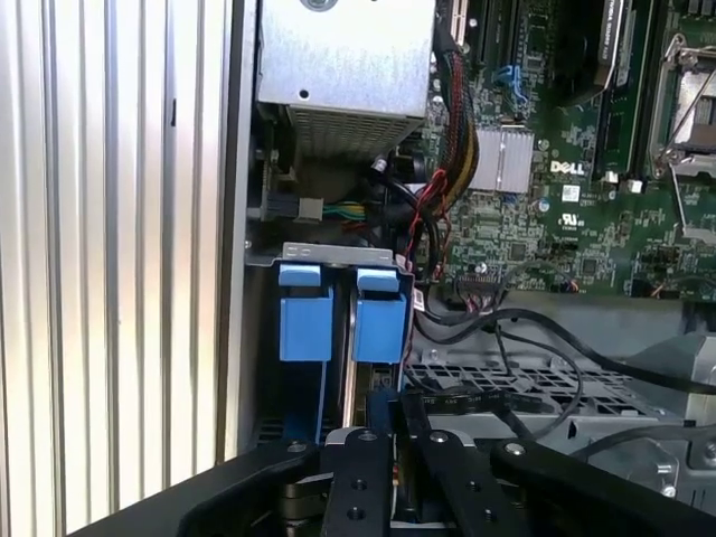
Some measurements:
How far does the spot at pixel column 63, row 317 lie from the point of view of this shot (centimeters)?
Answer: I'd estimate 31.8 centimeters.
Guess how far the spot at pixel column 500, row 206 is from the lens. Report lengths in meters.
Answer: The spot at pixel column 500, row 206 sits about 0.321 meters away.
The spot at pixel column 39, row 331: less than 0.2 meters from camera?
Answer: No.
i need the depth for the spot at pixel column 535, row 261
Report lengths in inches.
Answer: It's roughly 12.8 inches from the lens.
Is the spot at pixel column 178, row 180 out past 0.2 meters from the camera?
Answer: Yes.
